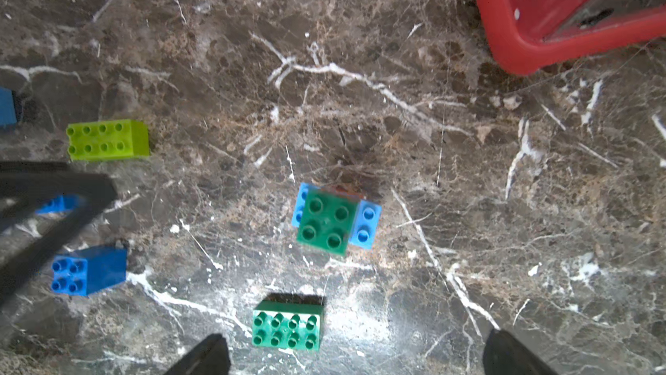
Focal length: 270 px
the loose dark green oblong brick located at (288,327) offset left or right (centimeters) = 6.5 to the left
hand move to the lime green brick located at (107,141) (centimeters) = 23.9 to the left, 1.7 up, 18.2 forward
depth to the loose dark green oblong brick located at (288,327) (centimeters) = 24.5
